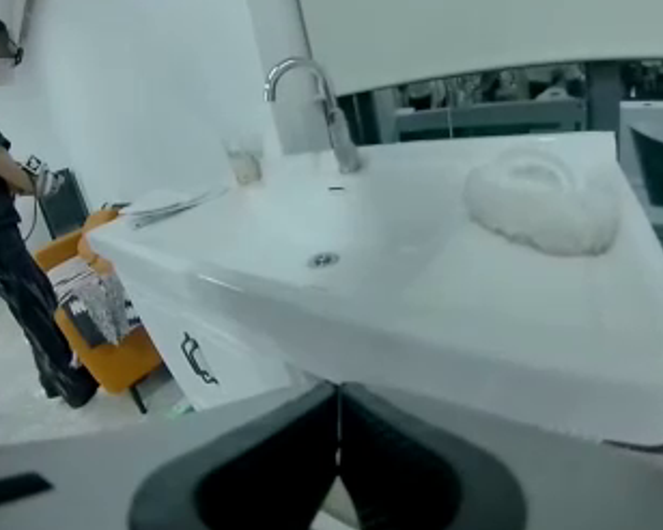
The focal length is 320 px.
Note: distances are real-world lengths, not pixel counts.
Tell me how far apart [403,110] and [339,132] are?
0.907 m

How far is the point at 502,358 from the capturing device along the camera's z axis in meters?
0.169

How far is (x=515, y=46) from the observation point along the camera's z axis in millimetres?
539

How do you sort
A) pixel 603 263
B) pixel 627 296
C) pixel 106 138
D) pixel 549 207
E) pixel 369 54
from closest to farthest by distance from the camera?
pixel 627 296, pixel 603 263, pixel 549 207, pixel 369 54, pixel 106 138

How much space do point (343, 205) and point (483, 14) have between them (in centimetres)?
52.9

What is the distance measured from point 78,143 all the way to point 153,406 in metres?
2.153

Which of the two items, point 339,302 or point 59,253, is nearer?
point 339,302

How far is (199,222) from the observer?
2.314 ft

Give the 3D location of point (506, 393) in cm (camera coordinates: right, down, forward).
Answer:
(10.2, 7.8, 17.6)

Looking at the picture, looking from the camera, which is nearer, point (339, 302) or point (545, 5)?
point (339, 302)

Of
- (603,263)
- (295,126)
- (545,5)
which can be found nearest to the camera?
(603,263)

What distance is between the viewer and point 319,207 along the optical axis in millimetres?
613

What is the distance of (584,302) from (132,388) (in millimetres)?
1448

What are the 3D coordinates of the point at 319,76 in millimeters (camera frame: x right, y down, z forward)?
(-26, -370, 577)

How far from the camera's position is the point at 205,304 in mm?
376

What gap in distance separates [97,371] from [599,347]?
4.590ft

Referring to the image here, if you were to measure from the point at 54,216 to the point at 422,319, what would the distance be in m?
3.640

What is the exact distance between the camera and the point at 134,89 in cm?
119.8

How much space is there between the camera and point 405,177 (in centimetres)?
57.4

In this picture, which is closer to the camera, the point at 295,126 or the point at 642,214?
the point at 642,214

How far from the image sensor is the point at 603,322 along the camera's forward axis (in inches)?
6.79

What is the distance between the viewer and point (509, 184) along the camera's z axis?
0.313 metres

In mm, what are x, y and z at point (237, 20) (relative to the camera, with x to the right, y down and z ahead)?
(-260, -646, 713)
